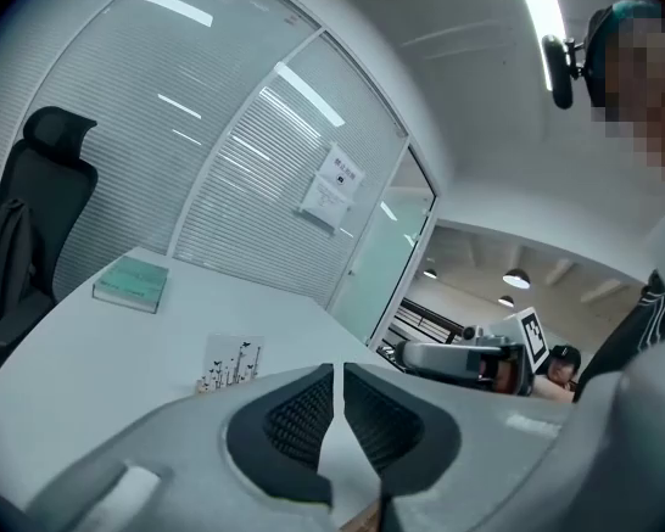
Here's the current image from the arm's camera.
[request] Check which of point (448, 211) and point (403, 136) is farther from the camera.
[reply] point (448, 211)
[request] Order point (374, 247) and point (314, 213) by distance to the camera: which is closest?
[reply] point (314, 213)
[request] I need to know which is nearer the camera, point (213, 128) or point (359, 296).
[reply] point (213, 128)
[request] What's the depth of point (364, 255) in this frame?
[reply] approx. 158 cm
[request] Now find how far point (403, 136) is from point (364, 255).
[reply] approx. 117 cm
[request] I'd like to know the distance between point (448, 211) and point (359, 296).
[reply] approx. 159 cm
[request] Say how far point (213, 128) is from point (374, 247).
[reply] approx. 143 cm
